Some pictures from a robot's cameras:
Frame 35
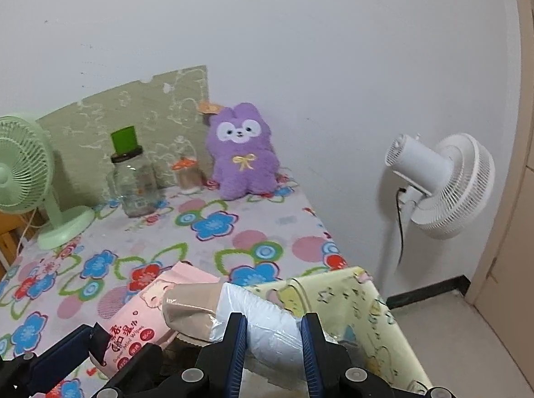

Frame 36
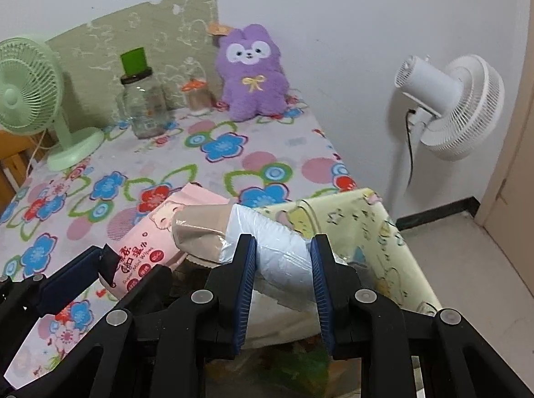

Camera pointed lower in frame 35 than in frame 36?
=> no
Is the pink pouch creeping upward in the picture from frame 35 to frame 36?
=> yes
